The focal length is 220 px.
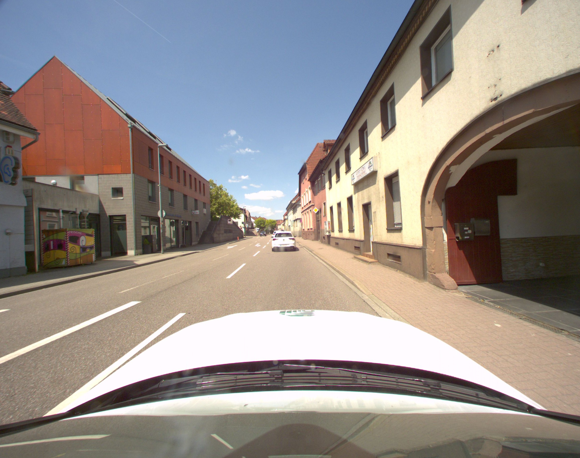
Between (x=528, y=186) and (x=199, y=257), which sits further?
(x=199, y=257)

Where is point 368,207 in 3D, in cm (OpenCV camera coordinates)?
(323, -85, 938)

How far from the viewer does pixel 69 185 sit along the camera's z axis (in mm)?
15612

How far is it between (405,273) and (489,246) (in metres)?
1.97

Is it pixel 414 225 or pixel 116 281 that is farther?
pixel 116 281

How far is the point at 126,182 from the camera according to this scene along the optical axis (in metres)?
16.0

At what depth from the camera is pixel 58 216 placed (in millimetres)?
13003

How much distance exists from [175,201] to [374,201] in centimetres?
2112

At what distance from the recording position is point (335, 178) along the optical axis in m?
13.8

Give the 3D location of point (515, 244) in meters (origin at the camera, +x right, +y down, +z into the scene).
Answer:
(5.43, 0.41, 5.33)

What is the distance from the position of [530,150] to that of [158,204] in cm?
2269

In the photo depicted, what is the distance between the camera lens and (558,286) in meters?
4.62

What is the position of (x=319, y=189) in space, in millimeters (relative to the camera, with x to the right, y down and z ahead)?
(2495, -3718, 21342)

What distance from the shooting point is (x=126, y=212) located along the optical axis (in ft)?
52.1

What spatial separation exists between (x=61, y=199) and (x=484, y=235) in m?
20.1

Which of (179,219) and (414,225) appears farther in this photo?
(179,219)

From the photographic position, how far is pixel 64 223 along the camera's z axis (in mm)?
13292

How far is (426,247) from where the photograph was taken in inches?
211

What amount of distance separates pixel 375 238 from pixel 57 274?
13.1 m

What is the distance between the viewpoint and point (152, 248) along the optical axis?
17.5m

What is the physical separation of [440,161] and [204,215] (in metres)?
31.7

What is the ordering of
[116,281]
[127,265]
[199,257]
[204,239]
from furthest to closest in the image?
[204,239]
[199,257]
[127,265]
[116,281]

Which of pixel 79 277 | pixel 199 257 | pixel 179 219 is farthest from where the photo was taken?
pixel 179 219
